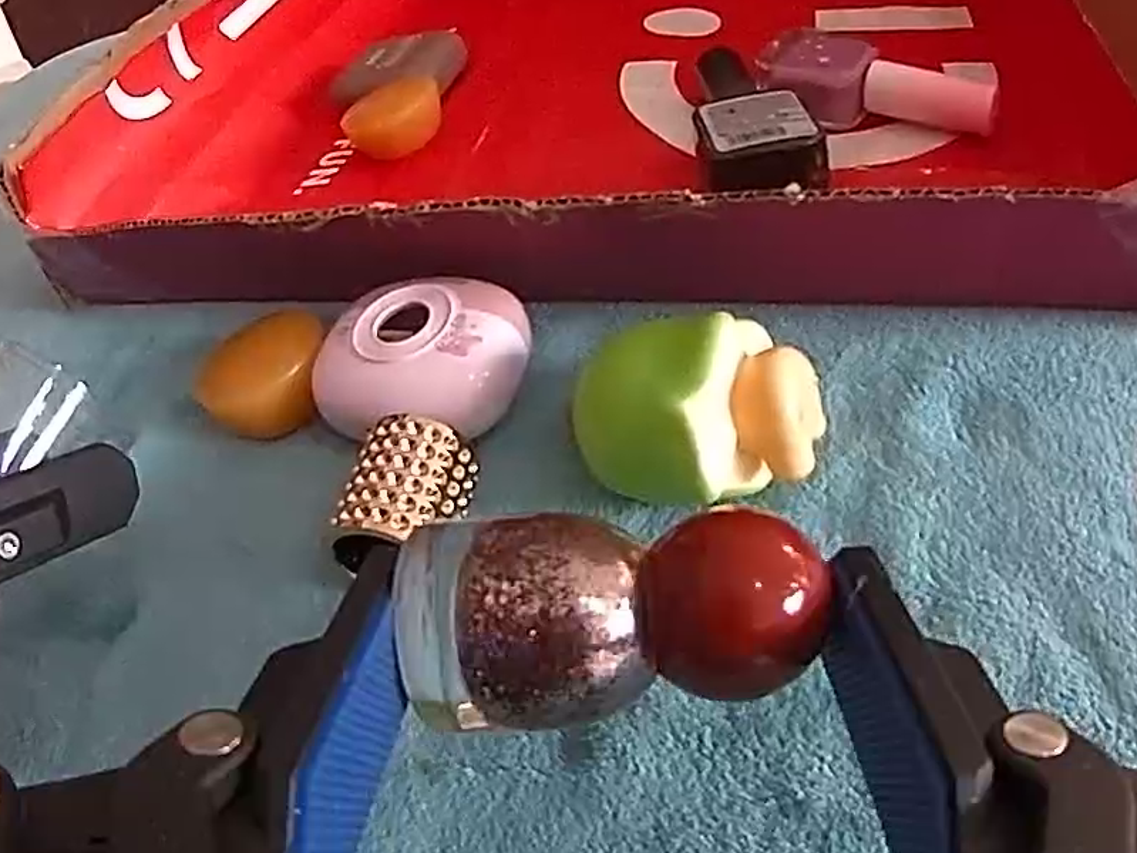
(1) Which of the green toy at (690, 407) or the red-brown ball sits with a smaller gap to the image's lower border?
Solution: The red-brown ball.
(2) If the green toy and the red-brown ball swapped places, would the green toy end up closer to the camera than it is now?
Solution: Yes.
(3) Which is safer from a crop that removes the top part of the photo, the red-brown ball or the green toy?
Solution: The red-brown ball.
